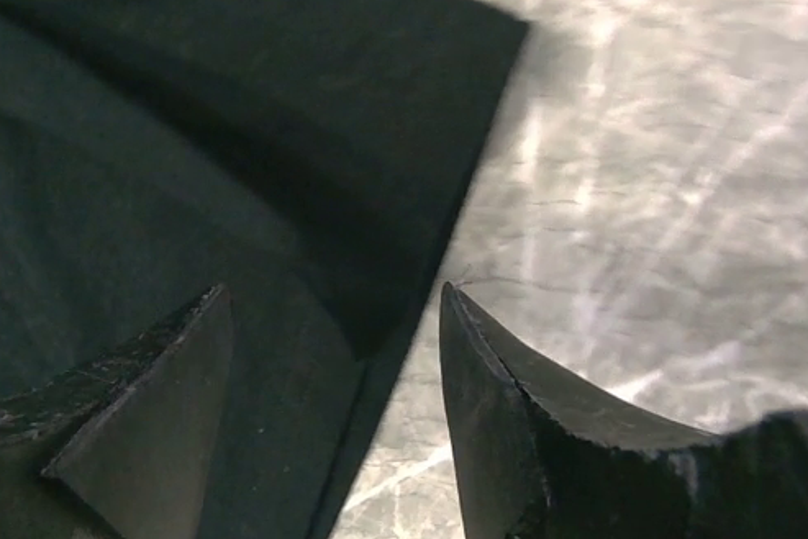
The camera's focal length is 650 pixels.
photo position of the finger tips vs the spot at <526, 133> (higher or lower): lower
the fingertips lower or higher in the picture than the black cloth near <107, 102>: lower
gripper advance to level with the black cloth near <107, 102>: 2.3 inches
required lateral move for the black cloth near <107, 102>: left
